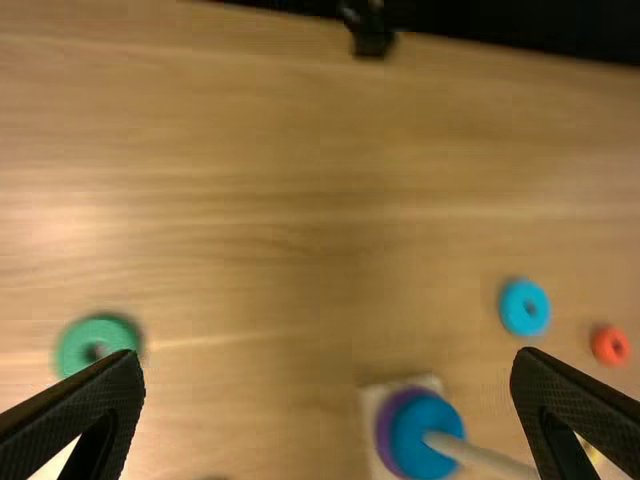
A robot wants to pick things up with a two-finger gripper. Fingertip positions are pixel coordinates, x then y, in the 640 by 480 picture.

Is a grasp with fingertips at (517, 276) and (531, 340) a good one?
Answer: Yes

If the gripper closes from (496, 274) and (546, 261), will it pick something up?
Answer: No

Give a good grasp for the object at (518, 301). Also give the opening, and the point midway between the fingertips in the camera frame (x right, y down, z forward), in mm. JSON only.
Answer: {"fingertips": [[512, 274], [525, 344]], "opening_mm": 79, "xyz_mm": [222, 80, 442]}

